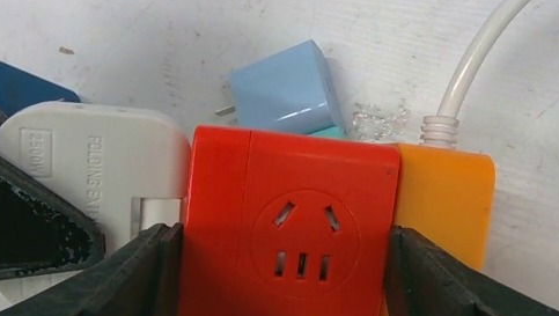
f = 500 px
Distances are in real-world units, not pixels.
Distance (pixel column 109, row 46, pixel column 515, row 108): 22.1 cm
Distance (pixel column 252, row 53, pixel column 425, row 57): 8.7 cm
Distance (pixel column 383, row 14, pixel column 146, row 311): 18.3 cm
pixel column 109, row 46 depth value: 29.7 cm
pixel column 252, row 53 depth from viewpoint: 26.3 cm
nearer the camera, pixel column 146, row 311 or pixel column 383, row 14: Pixel column 146, row 311
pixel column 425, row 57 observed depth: 23.0 cm
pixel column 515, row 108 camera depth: 21.2 cm
